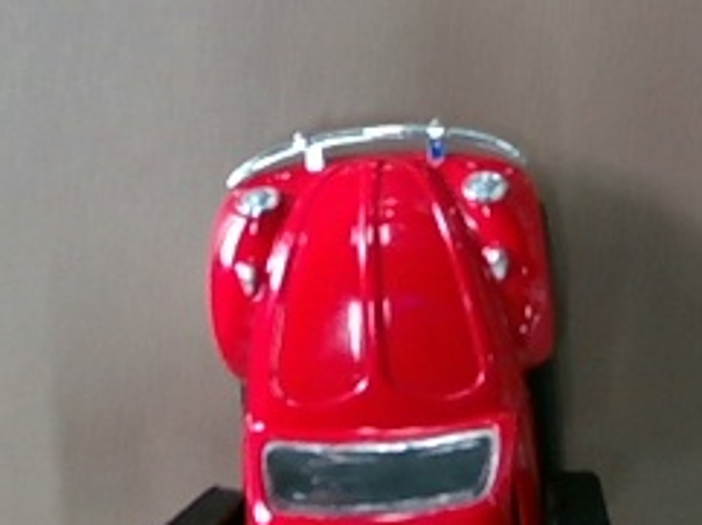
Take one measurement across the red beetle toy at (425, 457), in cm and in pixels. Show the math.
True span ≈ 3.6 cm
Endpoints: (245, 462), (535, 454)
Apparent span = √((535 − 245)² + (462 − 454)²) = 290 px
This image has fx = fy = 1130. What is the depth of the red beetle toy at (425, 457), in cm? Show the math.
Distance from the camera = focal length × true span / apparent span = 1130 × 3.6 / 290 = 14.0 cm
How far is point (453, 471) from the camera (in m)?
0.14
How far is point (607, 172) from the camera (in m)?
0.16
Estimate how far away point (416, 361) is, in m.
0.14
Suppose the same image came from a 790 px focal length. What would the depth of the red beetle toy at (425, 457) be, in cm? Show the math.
Distance from the camera = focal length × true span / apparent span = 790 × 3.6 / 290 = 9.8 cm
